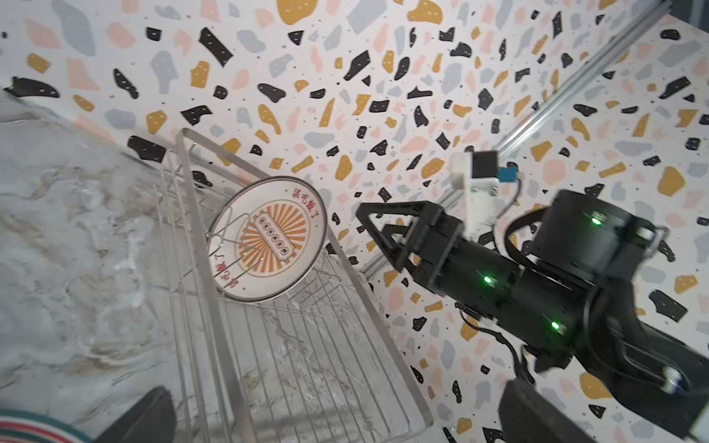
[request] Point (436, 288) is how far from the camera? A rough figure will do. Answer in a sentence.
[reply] From the lens, point (436, 288) is about 0.31 m away.
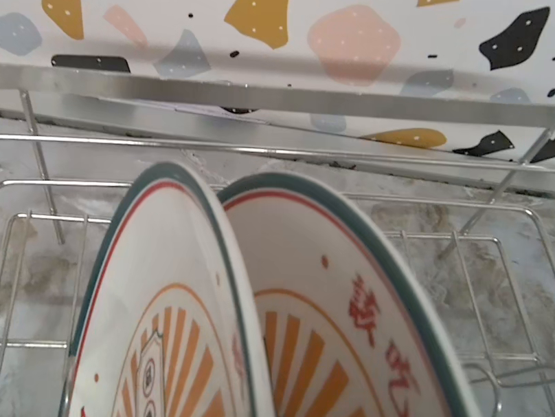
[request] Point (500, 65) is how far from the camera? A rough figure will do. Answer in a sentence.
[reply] From the lens, point (500, 65) is about 0.31 m away.
